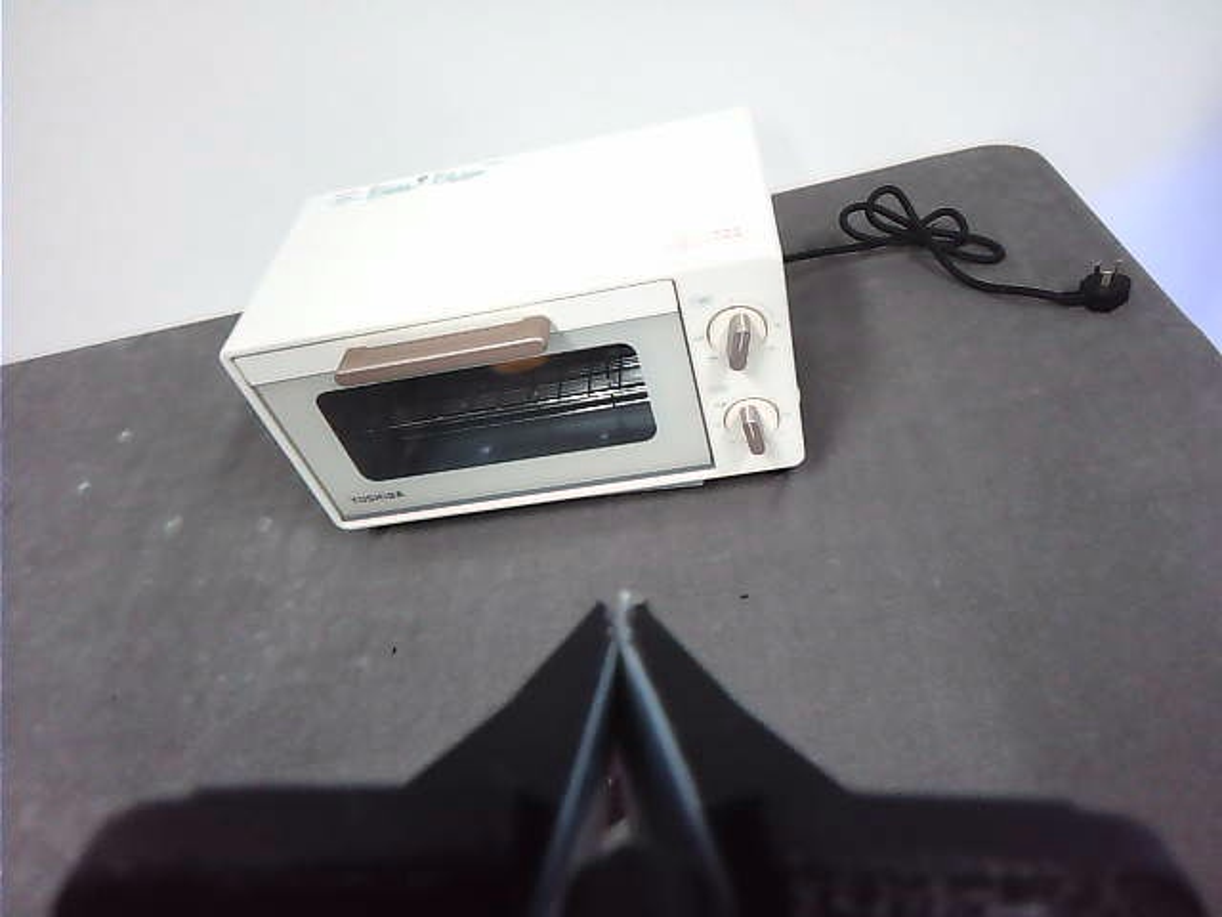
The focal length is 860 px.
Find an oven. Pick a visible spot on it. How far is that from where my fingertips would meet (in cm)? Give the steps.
Where the fingertips would meet: pixel (625, 621), depth ~ 13.4 cm
Oven: pixel (518, 325), depth ~ 51.9 cm
Forward = object depth - fingertip depth = 51.9 - 13.4 = 38.5 cm
Right of the fingertips ~ -6.5 cm
Down from the fingertips ~ -10.4 cm
Total distance = sqrt(forward**2 + right**2 + down**2) = sqrt(38.5**2 + (-6.5)**2 + (-10.4)**2) = 40.4 cm
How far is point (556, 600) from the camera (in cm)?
60.5
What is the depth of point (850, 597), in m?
0.558
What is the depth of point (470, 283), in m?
0.541
